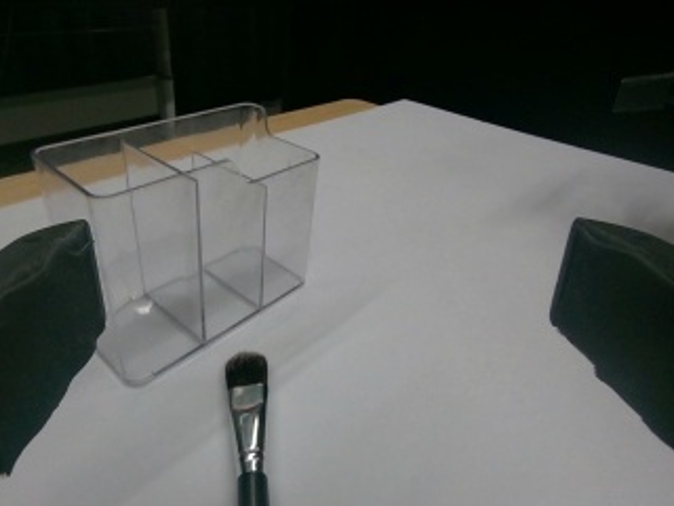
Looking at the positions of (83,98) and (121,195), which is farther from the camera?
(83,98)

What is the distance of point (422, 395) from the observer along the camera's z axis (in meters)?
0.23

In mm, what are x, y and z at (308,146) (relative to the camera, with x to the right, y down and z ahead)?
(-32, -118, 505)

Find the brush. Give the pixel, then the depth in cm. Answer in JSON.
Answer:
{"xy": [245, 422], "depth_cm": 19.6}

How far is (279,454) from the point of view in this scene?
194 mm

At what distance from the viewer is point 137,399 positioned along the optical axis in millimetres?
206

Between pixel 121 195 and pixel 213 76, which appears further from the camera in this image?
pixel 213 76

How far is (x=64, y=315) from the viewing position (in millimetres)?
71

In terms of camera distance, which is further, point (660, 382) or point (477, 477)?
point (477, 477)

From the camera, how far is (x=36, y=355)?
0.210 feet

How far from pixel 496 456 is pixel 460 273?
0.14 meters

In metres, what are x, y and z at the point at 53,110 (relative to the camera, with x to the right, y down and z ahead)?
(-0.993, -0.500, 1.510)

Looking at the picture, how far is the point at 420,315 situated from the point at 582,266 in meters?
0.20

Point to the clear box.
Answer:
[184, 235]

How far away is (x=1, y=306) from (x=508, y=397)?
0.761 ft

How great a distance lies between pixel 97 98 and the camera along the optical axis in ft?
5.27

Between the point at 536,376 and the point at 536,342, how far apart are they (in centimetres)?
2.9

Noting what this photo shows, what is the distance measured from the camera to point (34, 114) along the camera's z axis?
4.825ft

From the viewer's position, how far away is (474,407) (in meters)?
0.23
